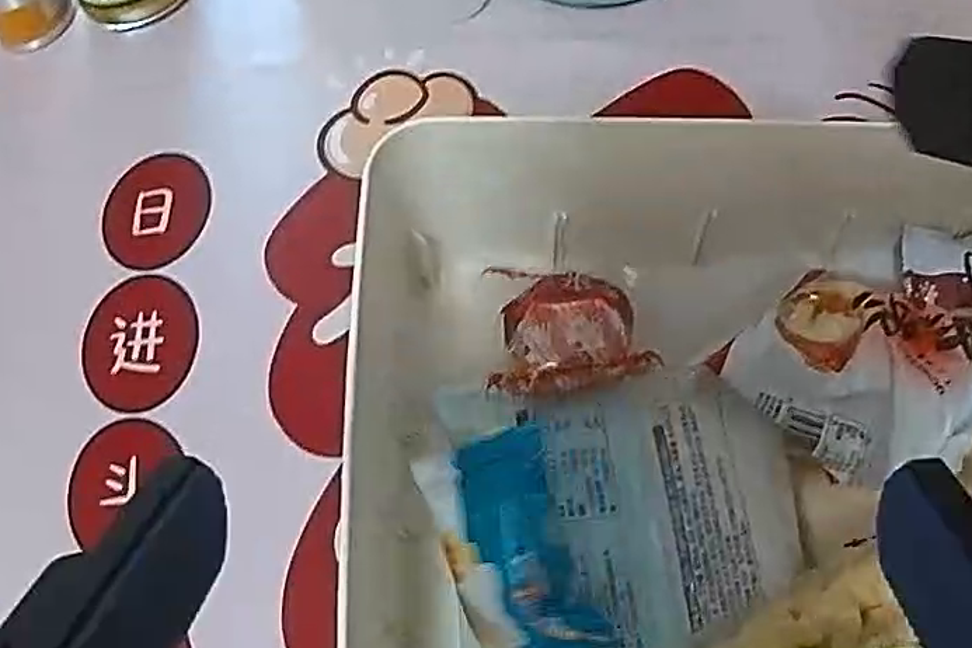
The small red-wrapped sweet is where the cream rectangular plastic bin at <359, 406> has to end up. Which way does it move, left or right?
Right.
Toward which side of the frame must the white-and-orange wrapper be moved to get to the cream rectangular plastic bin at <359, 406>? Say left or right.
Left.
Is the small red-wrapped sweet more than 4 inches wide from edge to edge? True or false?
False.
